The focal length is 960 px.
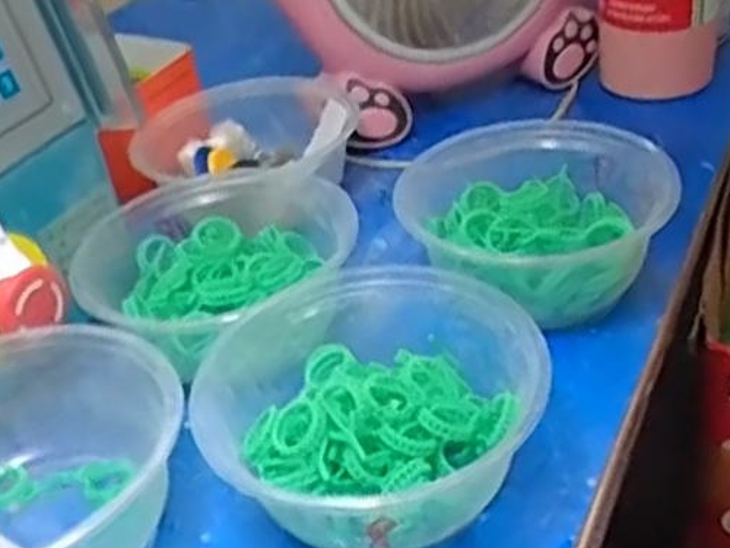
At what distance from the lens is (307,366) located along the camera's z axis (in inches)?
16.67

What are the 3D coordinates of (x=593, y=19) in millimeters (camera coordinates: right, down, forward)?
(159, -176, 663)

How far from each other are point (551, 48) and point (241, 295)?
33.1 cm

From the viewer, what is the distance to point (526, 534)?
14.59 inches

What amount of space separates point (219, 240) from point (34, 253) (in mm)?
93

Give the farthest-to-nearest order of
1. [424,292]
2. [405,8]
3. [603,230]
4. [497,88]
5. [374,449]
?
[497,88]
[405,8]
[603,230]
[424,292]
[374,449]

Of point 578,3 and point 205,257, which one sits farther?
point 578,3

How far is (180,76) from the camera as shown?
2.014 feet

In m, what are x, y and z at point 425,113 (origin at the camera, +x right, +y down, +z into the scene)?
(0.043, -0.113, 0.679)

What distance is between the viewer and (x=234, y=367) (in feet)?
1.298

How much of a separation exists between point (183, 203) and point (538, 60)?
293 millimetres

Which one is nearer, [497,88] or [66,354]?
[66,354]

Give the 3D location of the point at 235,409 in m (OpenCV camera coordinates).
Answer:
(-0.052, 0.055, 0.389)

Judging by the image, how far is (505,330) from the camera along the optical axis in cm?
39.1

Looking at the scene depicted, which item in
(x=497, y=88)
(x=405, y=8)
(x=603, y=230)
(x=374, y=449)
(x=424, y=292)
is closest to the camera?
(x=374, y=449)

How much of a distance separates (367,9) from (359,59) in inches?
1.23

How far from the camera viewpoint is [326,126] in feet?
2.024

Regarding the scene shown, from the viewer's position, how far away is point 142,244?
511 millimetres

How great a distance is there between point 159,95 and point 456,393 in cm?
31.0

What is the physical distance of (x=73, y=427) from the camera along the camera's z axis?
43.4 cm

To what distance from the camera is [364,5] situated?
0.616m

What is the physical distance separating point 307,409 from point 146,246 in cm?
18.1

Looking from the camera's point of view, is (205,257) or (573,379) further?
(205,257)
